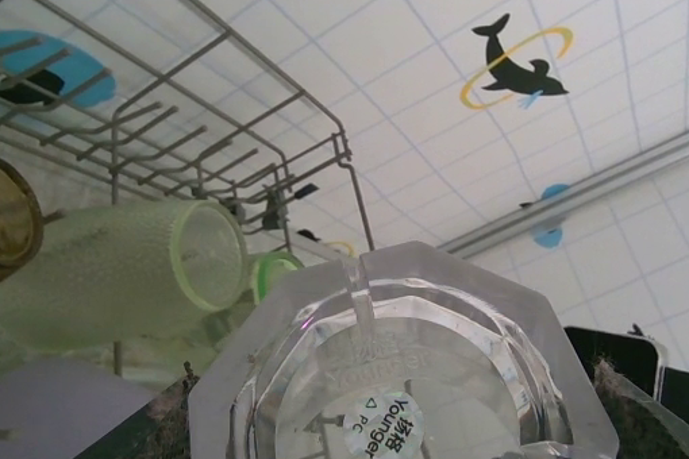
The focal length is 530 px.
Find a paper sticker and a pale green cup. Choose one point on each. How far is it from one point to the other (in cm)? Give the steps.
Paper sticker: at (392, 432), depth ~ 9.0 cm
Pale green cup: at (111, 274), depth ~ 24.7 cm
Gap in the image plane ~ 13.3 cm
Depth gap = 24.7 - 9.0 = 15.7 cm
Straight-line distance = sqrt(gap in the image plane**2 + depth gap**2) = sqrt(13.3**2 + 15.7**2) = 20.6 cm
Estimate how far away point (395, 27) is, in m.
0.46
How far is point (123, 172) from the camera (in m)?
0.45
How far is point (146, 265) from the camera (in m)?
0.24
